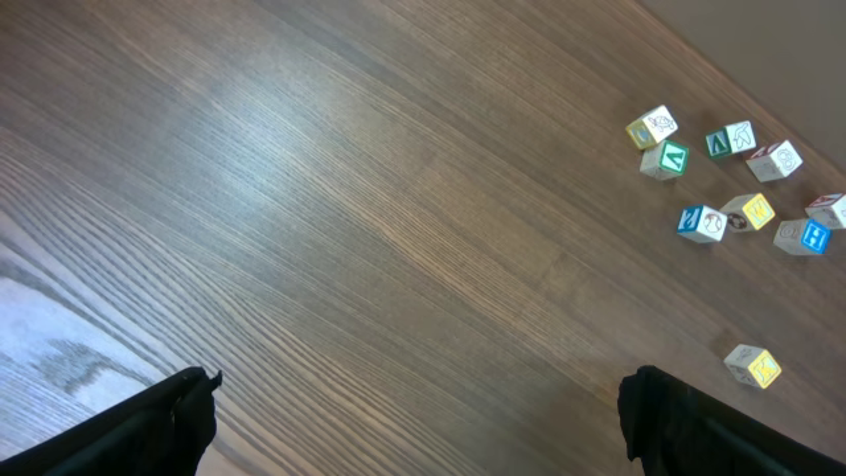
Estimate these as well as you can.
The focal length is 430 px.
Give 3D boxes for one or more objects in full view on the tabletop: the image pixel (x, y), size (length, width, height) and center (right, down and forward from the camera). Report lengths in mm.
1. wooden alphabet block: [751, 365]; [35, 34, 31]; [348, 137, 453] mm
2. wooden alphabet block: [669, 159]; [35, 33, 32]; [255, -81, 457] mm
3. wooden alphabet block: [699, 224]; [37, 34, 31]; [297, -13, 458] mm
4. wooden alphabet block: [653, 127]; [34, 32, 30]; [244, -117, 459] mm
5. wooden alphabet block: [751, 212]; [37, 36, 31]; [351, -28, 467] mm
6. wooden alphabet block: [730, 139]; [35, 30, 31]; [339, -107, 472] mm
7. wooden alphabet block: [775, 161]; [37, 34, 31]; [391, -86, 478] mm

